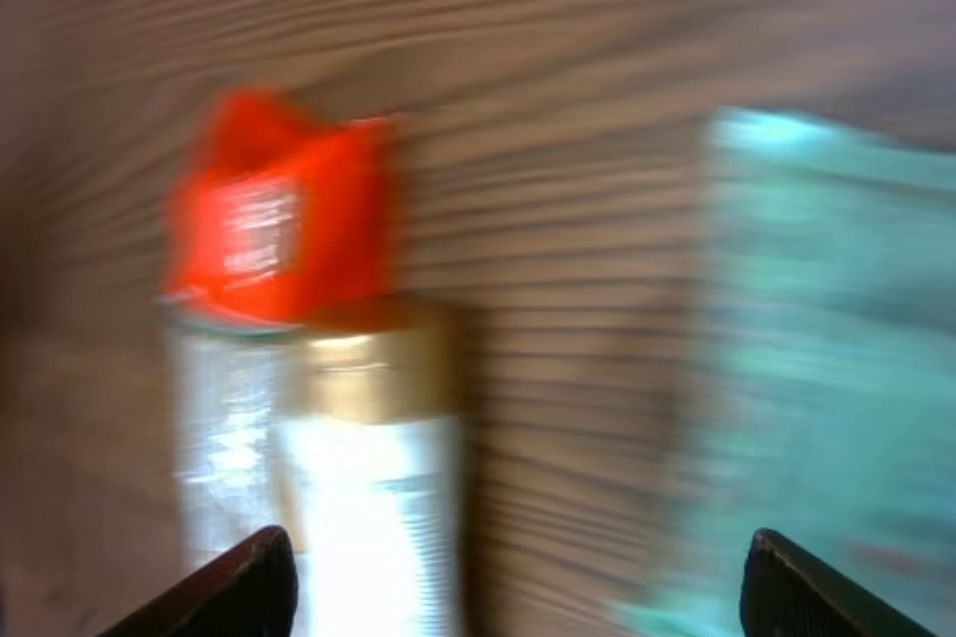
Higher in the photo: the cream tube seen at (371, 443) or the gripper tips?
the cream tube seen at (371, 443)
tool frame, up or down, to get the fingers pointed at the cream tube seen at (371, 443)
down
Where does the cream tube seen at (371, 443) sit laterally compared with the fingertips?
3.9 centimeters left
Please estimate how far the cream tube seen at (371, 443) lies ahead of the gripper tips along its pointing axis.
about 7.0 centimeters
